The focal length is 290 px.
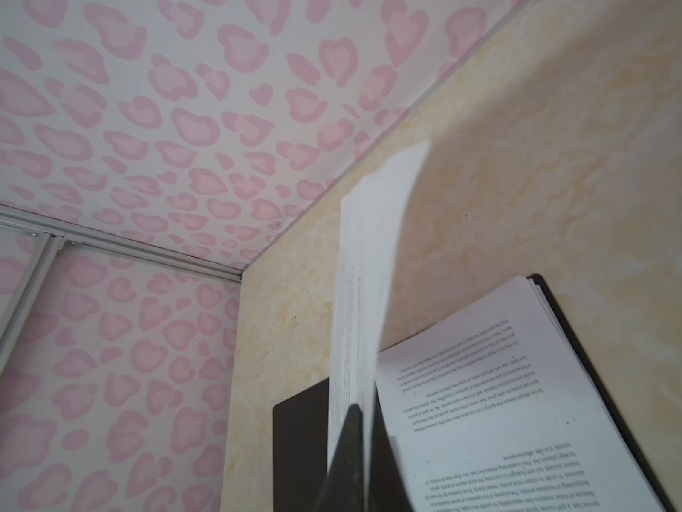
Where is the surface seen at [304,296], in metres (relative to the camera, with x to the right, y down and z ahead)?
(-0.067, 0.072, 0.554)

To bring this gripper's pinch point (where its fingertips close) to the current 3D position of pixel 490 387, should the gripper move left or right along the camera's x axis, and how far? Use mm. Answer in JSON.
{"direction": "right", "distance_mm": 134}

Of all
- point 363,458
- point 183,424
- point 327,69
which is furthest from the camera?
point 183,424

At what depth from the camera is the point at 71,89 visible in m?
0.450

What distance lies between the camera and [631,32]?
0.244 m

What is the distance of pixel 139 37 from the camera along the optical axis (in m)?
0.399

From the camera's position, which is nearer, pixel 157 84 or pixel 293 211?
pixel 157 84

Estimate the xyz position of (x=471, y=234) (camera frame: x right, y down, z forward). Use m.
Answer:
(0.150, -0.023, 0.316)

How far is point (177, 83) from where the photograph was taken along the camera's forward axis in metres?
0.448

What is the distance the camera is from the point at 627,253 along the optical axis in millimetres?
208

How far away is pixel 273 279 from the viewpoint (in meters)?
0.674

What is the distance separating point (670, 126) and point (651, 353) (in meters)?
0.167

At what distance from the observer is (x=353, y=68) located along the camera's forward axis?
0.433m

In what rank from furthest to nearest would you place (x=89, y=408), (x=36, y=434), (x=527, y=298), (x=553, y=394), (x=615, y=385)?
(x=89, y=408) > (x=36, y=434) > (x=527, y=298) > (x=553, y=394) > (x=615, y=385)

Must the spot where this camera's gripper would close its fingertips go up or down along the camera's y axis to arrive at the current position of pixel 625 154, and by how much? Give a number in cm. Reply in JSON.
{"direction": "up", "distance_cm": 13.2}

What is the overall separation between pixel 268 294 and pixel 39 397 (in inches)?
17.09

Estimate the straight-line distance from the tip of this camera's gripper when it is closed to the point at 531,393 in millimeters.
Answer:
215

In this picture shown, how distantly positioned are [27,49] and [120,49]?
0.113 m

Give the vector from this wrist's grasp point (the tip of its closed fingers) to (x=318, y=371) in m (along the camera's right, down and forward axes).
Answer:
(-0.040, 0.123, 0.370)

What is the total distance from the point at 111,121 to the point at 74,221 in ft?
1.019

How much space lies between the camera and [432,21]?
0.385 meters

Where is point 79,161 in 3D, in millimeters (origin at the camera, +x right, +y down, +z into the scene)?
(-469, -159, 552)

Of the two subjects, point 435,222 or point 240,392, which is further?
point 240,392

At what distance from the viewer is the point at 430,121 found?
1.356 feet

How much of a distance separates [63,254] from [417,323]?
77.9cm

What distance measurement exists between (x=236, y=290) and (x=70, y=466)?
1.519ft

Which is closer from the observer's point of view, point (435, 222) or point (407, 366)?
point (407, 366)
